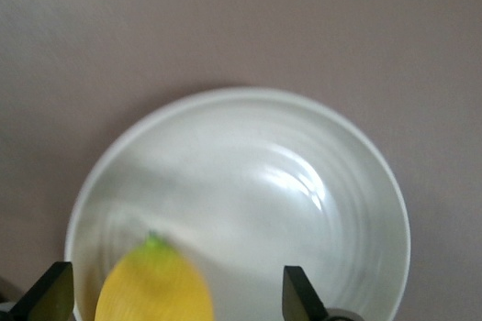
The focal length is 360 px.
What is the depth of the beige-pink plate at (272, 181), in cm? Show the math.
Real size ≈ 19.0 cm
Edges: (68, 226), (409, 226)
Size in the image = 409 − 68 = 341 px
Depth = focal length × real size / size in the image = 360 × 19.0 / 341 = 20.1 cm
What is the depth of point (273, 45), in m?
0.209
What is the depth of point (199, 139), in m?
0.202
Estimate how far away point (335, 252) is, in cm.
22.0
